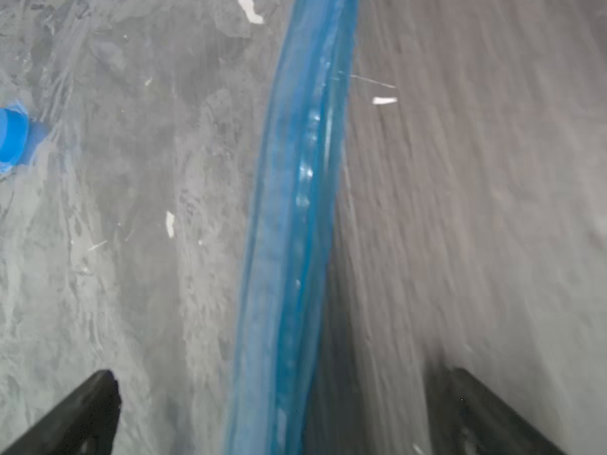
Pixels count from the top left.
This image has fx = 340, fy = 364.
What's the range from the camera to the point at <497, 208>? 111mm
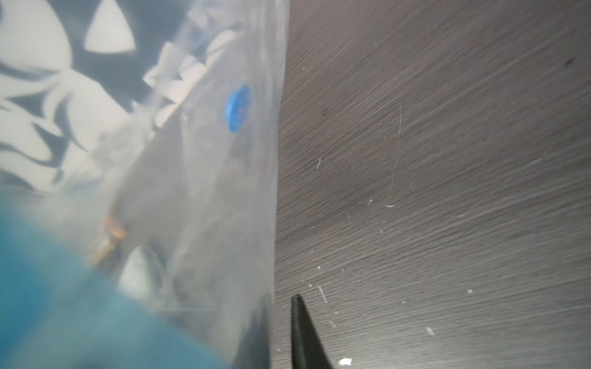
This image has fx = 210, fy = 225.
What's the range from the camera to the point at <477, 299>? 153mm
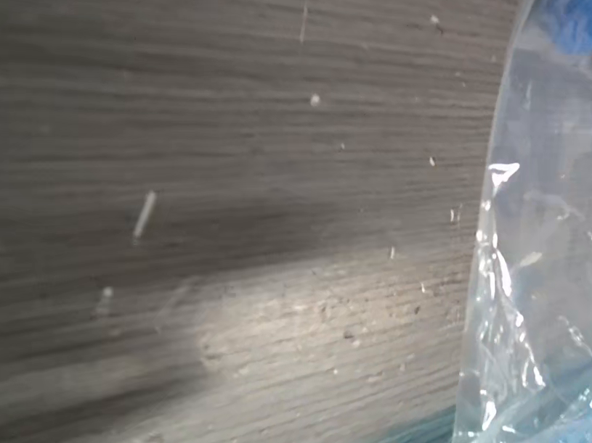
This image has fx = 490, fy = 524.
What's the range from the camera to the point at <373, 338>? 137mm
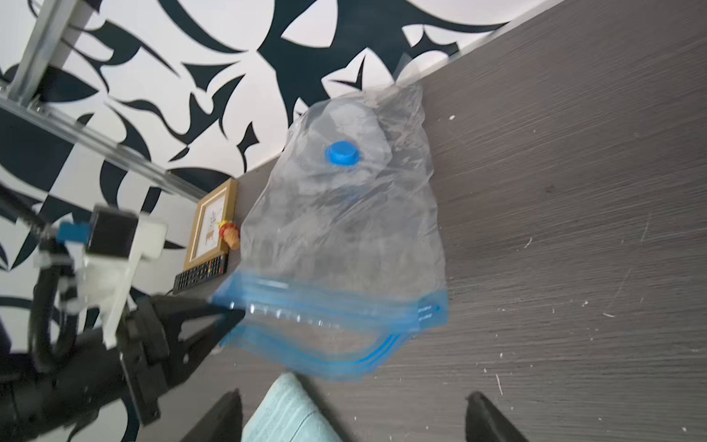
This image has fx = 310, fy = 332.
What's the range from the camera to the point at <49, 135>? 689mm
